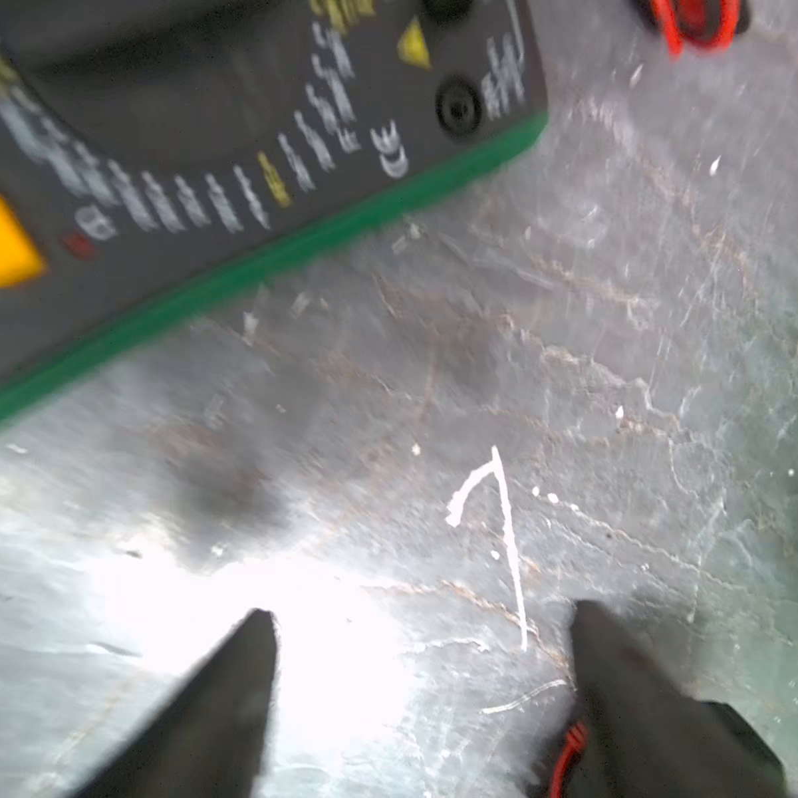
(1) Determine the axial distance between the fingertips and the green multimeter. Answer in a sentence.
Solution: Projected onto the approach axis, the distance from the fingertips to the green multimeter comes to 1.3 cm.
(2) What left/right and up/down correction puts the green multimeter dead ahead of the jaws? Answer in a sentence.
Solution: To line the gripper up with the green multimeter, it should move 5.6 cm to the left and 8.4 cm up.
